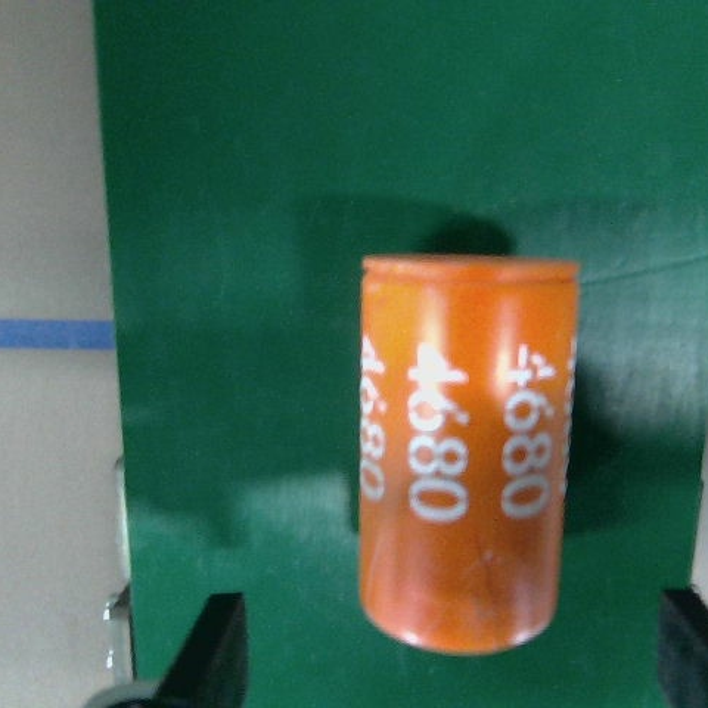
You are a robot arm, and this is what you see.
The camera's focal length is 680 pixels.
> How far am I from the orange cylinder located at <468, 335>, measured at the fingertips, in centimetres? Round it. Digits only.
7
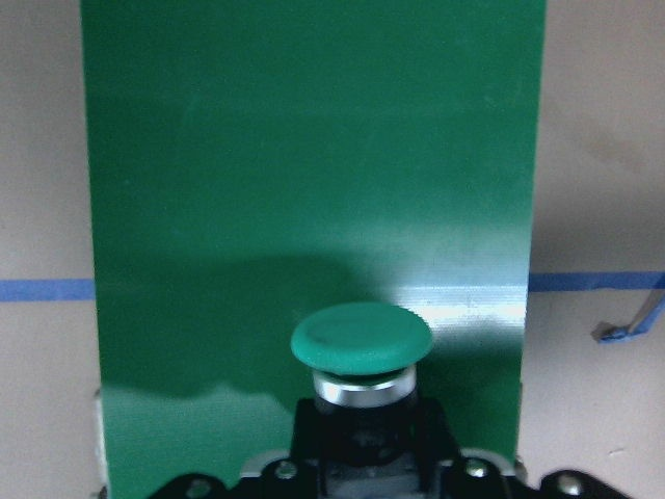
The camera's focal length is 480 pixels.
> How far am I from the green-capped button located at <368, 338>, measured at the fingertips, in centimetres? Round it. Digits only.
4
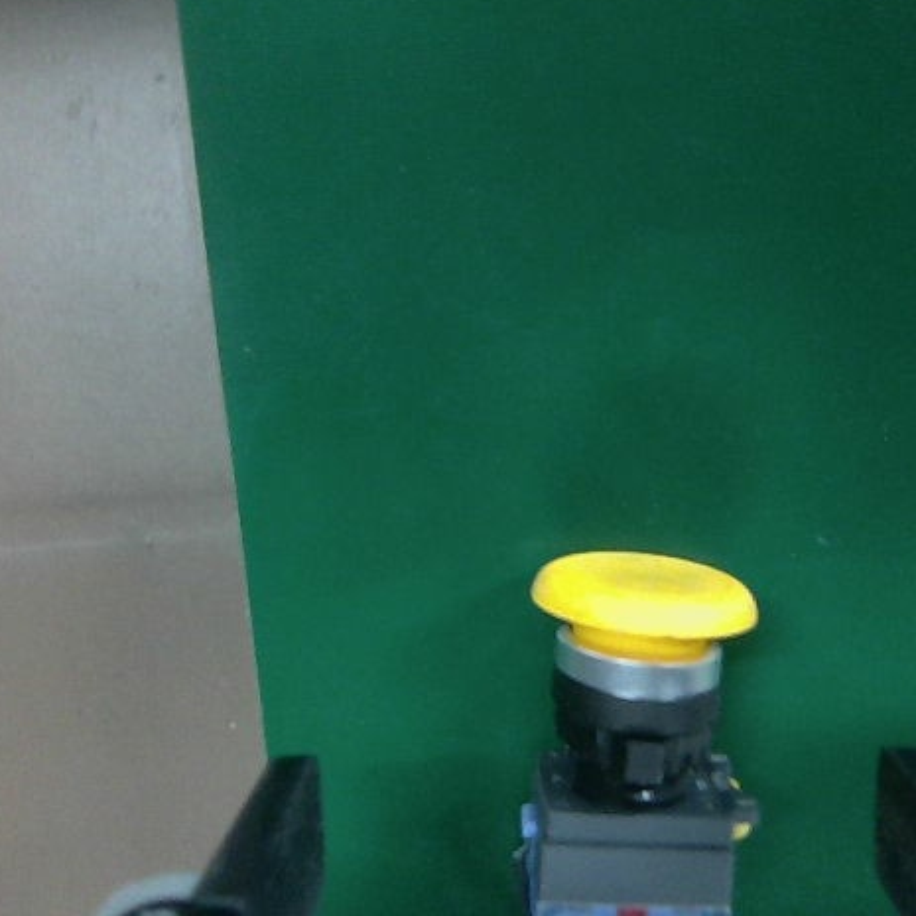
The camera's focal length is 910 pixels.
> How far am I from the yellow-capped button located at <633, 605>, measured at the fingertips, in centimetres? Round it. Digits only.
3
